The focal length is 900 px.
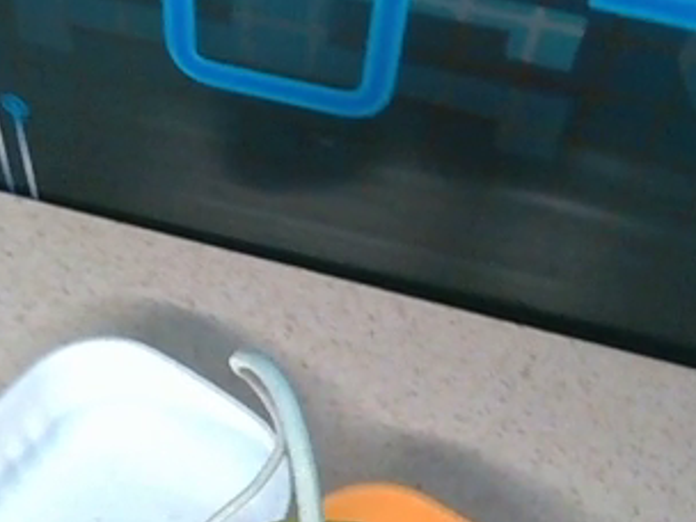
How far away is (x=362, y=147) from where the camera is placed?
0.536 m

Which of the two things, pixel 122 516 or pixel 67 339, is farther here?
pixel 67 339

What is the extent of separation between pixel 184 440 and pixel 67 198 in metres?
0.214

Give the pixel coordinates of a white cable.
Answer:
[303,470]

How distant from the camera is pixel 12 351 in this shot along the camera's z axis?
1.845 ft

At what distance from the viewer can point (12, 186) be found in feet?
2.100

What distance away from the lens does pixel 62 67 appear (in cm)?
54.0

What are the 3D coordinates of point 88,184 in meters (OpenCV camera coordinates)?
(-0.182, -0.054, 0.619)

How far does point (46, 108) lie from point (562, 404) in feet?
1.254

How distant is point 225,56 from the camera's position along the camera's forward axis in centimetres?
50.5

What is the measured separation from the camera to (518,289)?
1.967 feet

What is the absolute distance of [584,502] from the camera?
54.1 cm

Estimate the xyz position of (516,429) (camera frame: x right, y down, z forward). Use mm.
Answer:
(104, 104, 565)

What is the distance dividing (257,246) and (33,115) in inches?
6.83

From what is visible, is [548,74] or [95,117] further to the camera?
[95,117]

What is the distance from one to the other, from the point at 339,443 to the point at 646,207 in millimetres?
227

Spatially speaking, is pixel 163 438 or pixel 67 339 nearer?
pixel 163 438

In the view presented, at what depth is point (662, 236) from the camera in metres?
0.534
